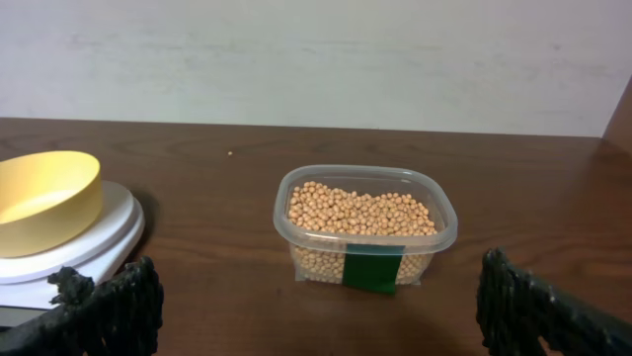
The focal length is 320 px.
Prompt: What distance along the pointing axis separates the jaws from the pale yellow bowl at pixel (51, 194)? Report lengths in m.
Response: 0.217 metres

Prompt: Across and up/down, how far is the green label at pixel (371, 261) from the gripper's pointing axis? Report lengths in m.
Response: right: 0.048 metres, down: 0.104 metres

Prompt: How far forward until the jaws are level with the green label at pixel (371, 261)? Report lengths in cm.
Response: 14.2 centimetres

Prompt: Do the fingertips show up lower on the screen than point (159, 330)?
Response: no

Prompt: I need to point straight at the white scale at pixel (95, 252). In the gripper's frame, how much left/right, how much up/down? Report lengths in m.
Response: left: 0.198 metres, down: 0.111 metres

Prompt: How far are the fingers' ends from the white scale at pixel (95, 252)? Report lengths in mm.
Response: 277 millimetres

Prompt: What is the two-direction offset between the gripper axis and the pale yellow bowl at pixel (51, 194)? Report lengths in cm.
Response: left: 27.2 centimetres, down: 8.2 centimetres

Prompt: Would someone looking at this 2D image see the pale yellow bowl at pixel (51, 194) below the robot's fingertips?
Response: no

